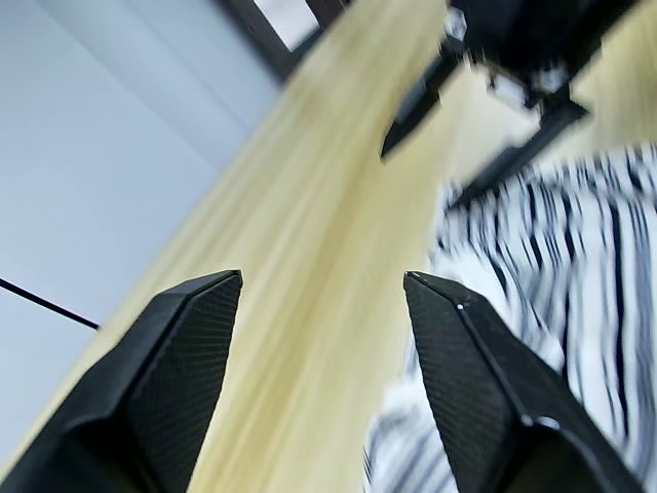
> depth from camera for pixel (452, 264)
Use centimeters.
Approximately 22.9 centimeters.
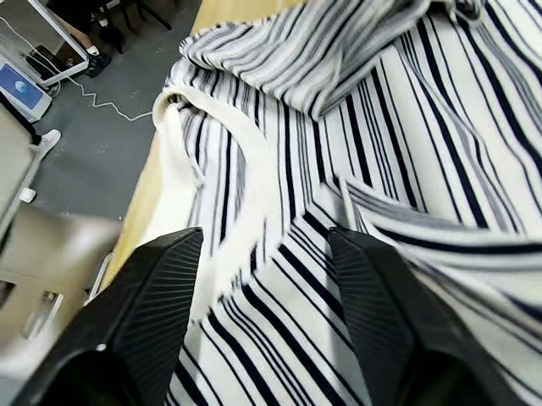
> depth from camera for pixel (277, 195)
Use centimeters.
Approximately 12.7 centimeters.
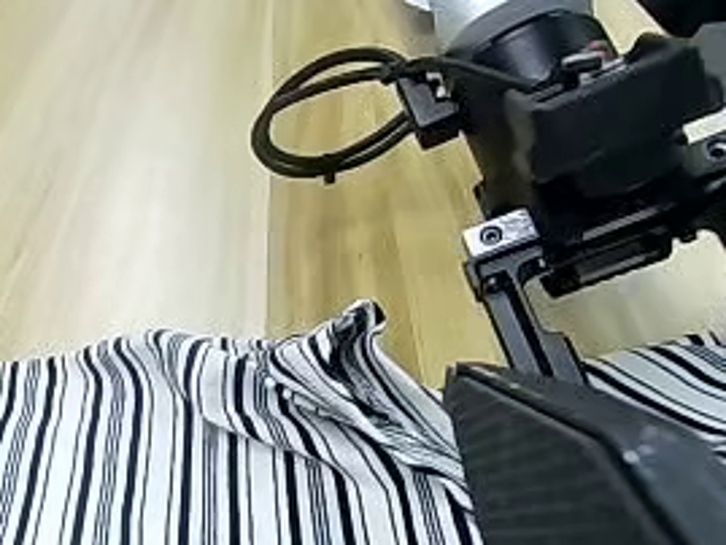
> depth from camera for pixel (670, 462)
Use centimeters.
Approximately 7.0 centimeters.
